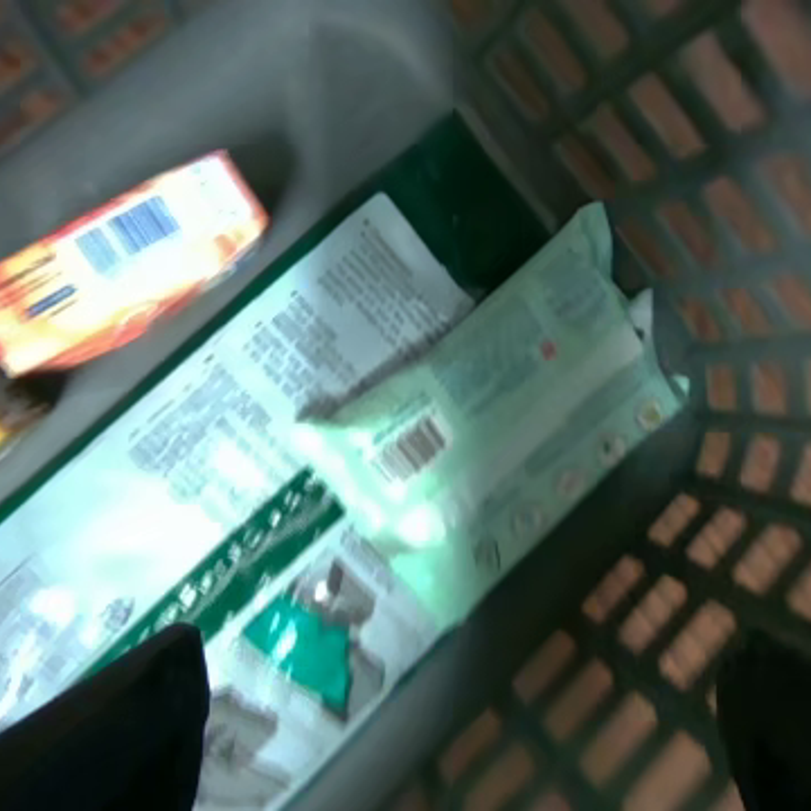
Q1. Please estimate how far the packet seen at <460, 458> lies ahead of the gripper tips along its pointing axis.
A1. Looks like 134 millimeters.

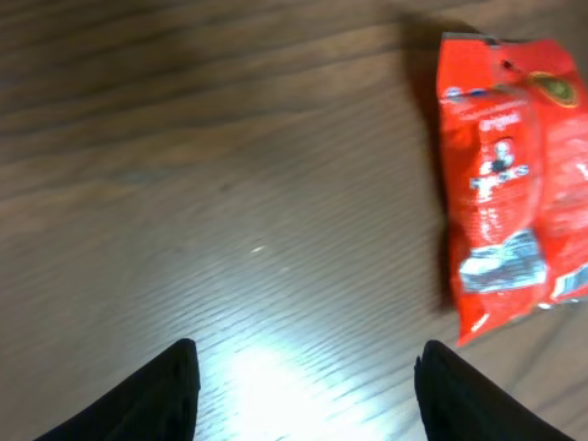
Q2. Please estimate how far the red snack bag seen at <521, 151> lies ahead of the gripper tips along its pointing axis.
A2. Looks like 119 millimeters.

